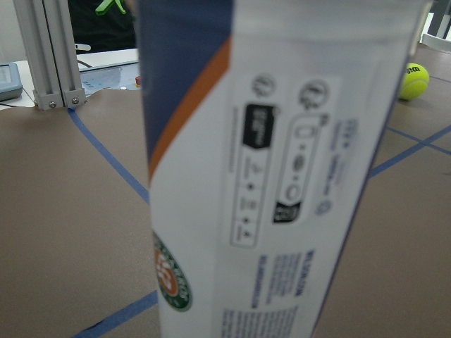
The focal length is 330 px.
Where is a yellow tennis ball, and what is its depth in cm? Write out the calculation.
Location: (416, 81)
Endpoints: (410, 99), (420, 64)
Apparent size = √((420 - 410)² + (99 - 64)²) = 36 px
Real size ≈ 6.5 cm
Depth = focal length × real size / apparent size = 330 × 6.5 / 36 = 59.6 cm
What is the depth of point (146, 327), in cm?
21.9
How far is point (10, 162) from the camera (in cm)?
37.2
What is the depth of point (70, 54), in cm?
47.0
